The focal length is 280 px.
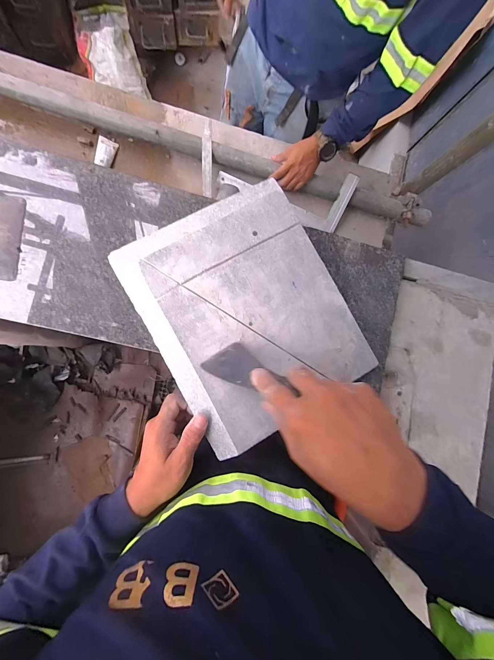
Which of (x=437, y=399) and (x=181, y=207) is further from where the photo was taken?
(x=437, y=399)

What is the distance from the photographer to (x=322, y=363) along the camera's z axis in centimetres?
34.2

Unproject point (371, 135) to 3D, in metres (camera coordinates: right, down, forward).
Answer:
(0.681, -1.062, 1.509)

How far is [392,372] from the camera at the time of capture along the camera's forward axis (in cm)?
40.4

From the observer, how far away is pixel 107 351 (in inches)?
49.61

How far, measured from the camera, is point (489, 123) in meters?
0.559

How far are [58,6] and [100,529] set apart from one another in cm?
201.8

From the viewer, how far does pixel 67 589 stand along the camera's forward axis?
29.0cm

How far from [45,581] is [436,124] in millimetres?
1782

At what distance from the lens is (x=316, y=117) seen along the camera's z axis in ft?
2.526

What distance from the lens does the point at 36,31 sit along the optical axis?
130.8 cm

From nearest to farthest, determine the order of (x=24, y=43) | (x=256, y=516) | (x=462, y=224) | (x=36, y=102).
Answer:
(x=256, y=516) → (x=36, y=102) → (x=462, y=224) → (x=24, y=43)

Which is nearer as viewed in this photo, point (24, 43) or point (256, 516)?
point (256, 516)

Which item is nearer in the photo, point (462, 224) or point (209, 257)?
point (209, 257)

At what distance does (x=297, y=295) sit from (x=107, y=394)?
1.278 metres

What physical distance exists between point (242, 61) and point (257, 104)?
0.364 ft

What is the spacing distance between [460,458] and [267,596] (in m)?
0.366

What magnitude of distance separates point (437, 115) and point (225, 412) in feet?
5.187

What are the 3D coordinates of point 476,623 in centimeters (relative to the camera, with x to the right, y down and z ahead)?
(19.3, 24.6, 23.2)

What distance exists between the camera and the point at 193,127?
0.783 meters

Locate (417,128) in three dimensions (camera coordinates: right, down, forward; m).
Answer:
(0.806, -0.951, 1.310)

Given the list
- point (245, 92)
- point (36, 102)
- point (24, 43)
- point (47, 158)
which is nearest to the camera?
point (47, 158)

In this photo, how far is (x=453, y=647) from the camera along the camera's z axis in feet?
0.798
